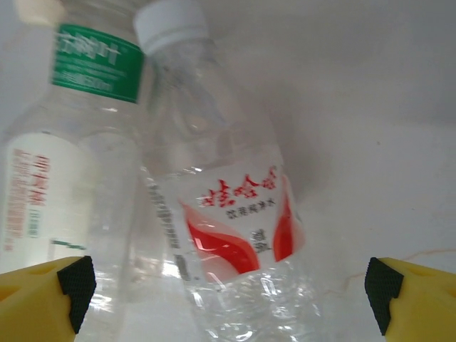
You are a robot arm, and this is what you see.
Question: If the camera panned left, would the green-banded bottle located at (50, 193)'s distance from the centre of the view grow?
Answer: No.

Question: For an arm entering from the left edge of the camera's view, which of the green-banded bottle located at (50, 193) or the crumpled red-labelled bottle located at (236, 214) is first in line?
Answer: The green-banded bottle.

